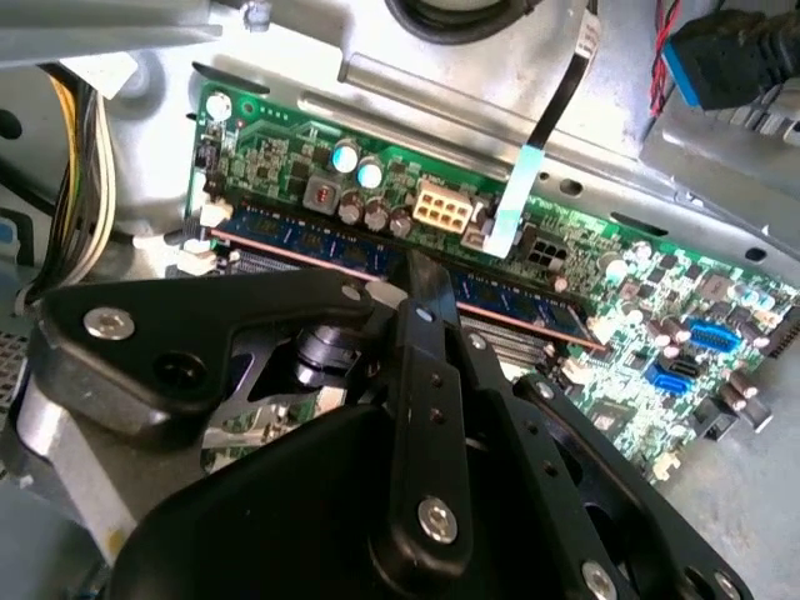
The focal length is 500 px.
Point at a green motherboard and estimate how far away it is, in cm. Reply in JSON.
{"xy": [670, 336], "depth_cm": 19.4}
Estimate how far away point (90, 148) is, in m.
0.165
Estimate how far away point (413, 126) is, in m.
0.173
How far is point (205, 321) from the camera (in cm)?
8.0
